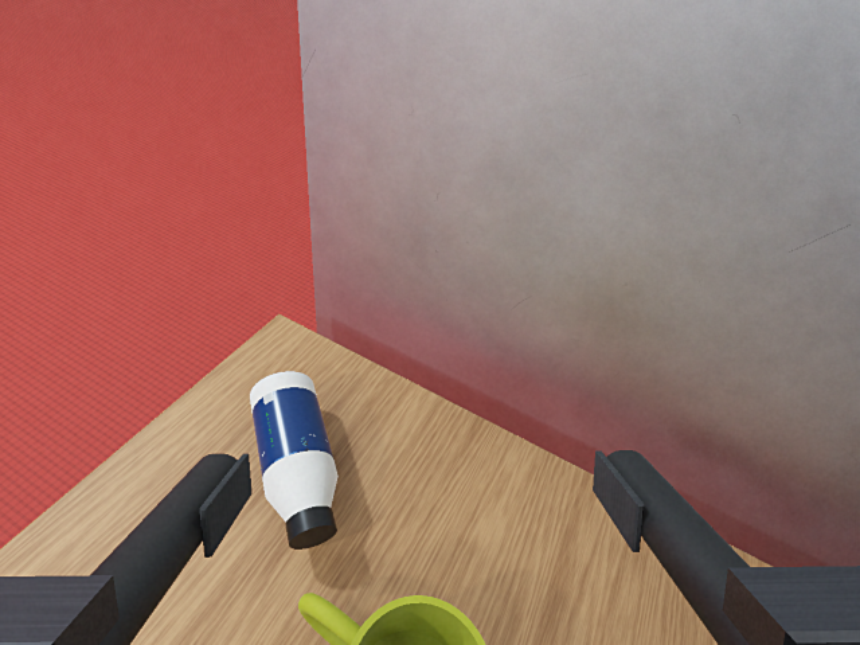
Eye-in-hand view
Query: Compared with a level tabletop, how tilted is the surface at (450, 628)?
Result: ~90°
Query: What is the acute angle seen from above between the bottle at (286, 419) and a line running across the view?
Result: ~69°
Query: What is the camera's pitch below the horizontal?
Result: ~45°
